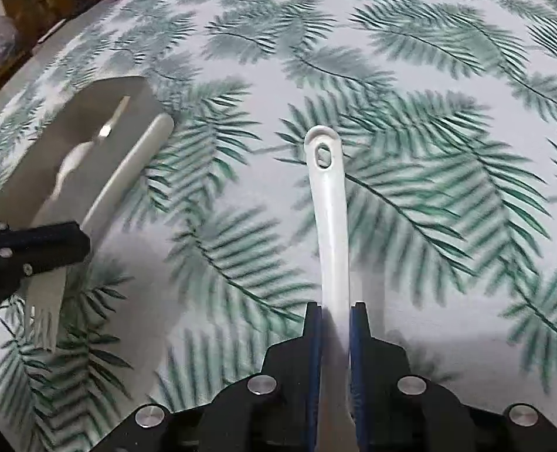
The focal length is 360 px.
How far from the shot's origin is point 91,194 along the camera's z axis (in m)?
0.250

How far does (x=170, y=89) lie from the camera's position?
367mm

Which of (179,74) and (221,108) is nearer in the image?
(221,108)

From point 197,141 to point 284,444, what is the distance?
26.9 cm

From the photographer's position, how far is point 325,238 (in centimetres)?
14.2

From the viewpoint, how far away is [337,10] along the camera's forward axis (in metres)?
0.386

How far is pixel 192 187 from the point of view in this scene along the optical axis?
0.881 feet

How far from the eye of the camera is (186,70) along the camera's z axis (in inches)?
15.07

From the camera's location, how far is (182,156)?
0.292m

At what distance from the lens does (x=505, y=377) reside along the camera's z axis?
14.1 cm

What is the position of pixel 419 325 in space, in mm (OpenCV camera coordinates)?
(71, 52, 170)

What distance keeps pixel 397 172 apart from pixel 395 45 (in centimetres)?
17.3

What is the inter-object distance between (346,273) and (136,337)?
14.8 cm

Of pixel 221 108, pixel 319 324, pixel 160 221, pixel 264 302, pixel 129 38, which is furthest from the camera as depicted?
pixel 129 38

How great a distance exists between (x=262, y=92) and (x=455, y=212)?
7.95 inches

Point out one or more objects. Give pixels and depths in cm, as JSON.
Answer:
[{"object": "table", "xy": [455, 195], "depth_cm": 20.5}, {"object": "white ladle", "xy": [329, 206], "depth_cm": 14.3}]

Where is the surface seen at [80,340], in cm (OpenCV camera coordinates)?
(-14.4, 7.9, 22.0)

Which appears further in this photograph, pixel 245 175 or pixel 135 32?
pixel 135 32
